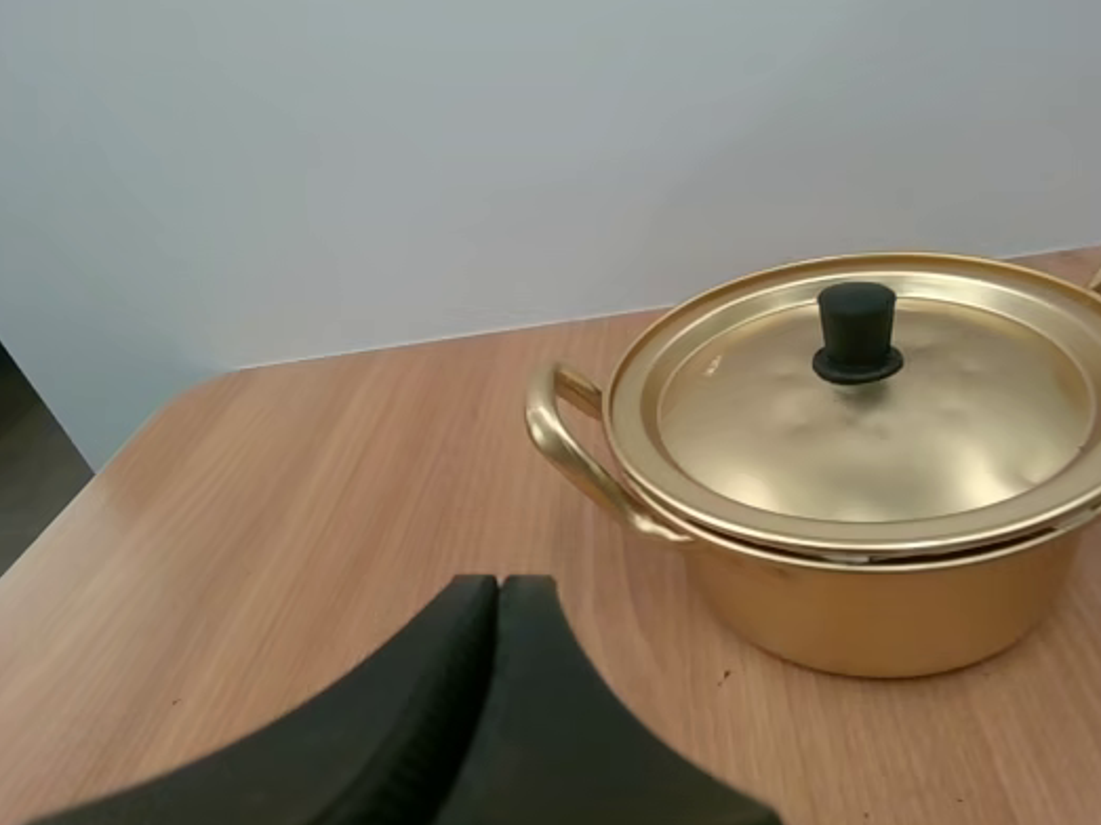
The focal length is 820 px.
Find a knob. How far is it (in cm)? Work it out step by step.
Pixel: (855, 354)
Endpoints: (857, 283), (857, 384)
Size in the image = 384 - 283 = 101 px
Actual size: about 3.2 cm
Depth = focal length * actual size / size in the image = 820 * 3.2 / 101 = 26.0 cm
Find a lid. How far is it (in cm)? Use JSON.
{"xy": [893, 405], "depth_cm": 24.6}
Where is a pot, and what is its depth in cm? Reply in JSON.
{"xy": [878, 447], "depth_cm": 23.4}
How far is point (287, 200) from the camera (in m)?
0.471
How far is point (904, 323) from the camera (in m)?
0.286
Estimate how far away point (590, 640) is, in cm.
28.9
